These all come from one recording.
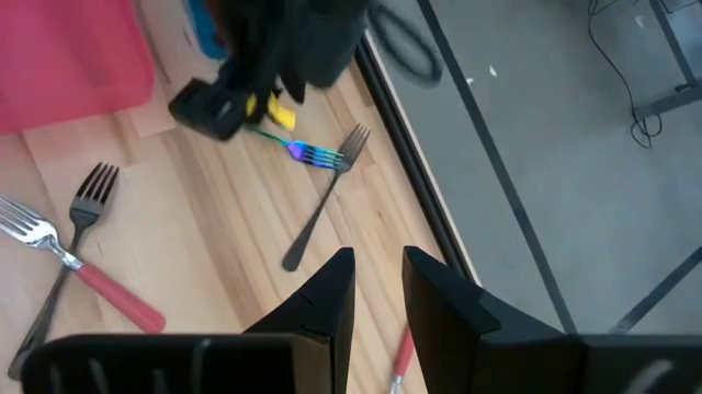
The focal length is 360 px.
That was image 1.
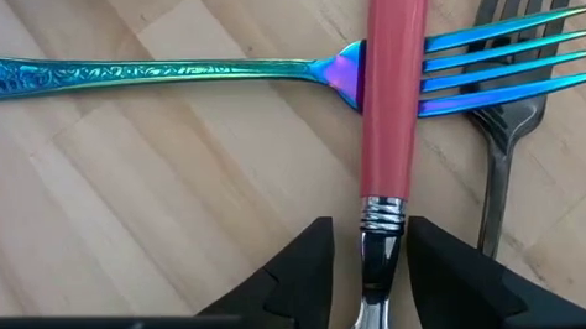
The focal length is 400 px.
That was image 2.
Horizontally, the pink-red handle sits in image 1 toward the left.
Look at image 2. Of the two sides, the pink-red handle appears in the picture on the right.
